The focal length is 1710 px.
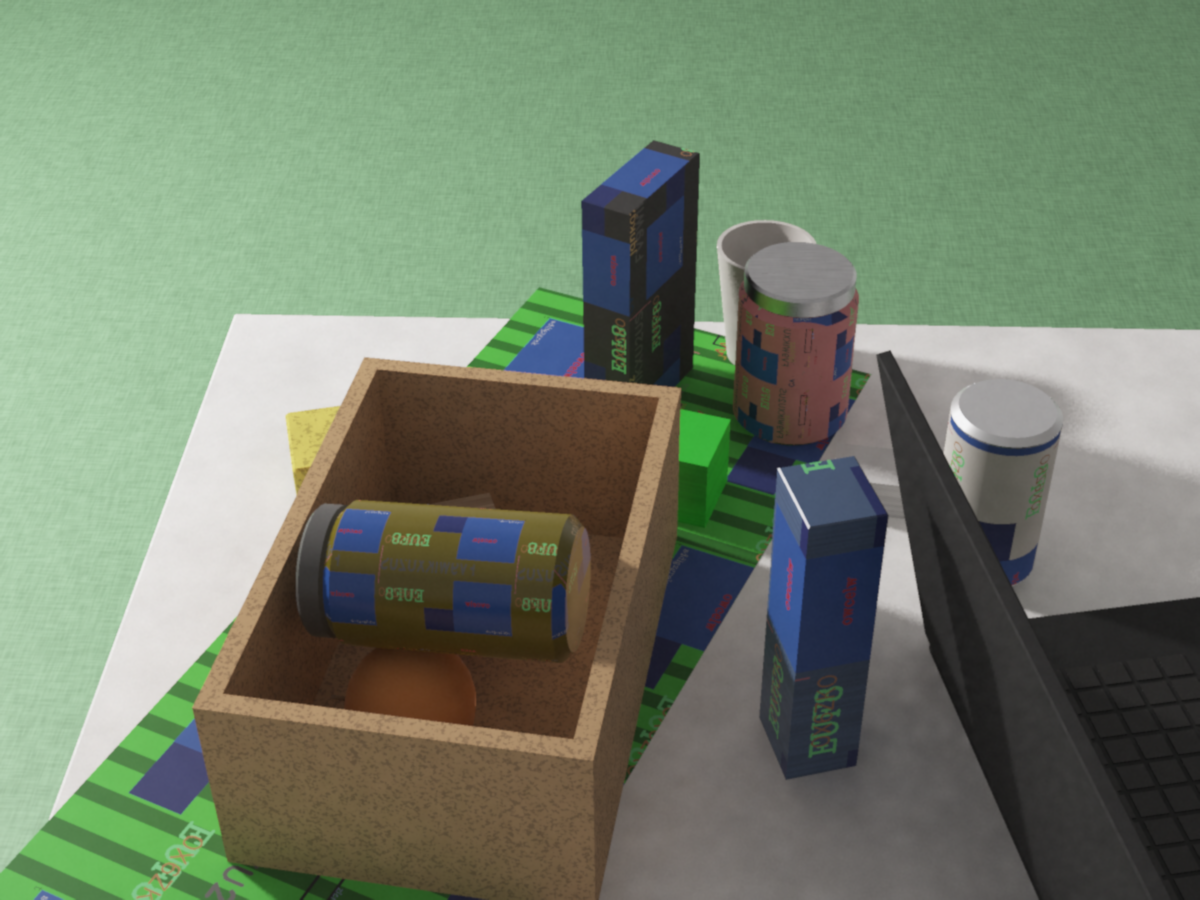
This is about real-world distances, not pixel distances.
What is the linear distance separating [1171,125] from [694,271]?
195.3 centimetres

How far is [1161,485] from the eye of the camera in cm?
115.0

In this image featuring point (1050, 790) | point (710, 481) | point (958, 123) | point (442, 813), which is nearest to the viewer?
point (1050, 790)

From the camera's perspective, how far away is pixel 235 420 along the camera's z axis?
3.984ft

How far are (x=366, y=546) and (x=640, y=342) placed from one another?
0.34m

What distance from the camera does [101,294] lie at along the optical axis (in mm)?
2506

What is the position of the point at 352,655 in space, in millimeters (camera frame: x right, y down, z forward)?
(-149, 124, 1027)

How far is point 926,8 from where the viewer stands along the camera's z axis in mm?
3255

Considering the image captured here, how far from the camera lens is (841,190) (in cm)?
272.4

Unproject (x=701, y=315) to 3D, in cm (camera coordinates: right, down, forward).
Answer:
(14.6, -19.3, 245.1)

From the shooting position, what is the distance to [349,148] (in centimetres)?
284.5

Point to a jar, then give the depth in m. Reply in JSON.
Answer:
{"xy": [445, 579], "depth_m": 0.875}

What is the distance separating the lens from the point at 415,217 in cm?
266.9

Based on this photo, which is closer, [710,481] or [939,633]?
[939,633]

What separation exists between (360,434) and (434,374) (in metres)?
0.06

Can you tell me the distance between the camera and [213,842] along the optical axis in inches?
36.30

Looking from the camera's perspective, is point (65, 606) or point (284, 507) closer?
point (284, 507)

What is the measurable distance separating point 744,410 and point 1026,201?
65.14 inches
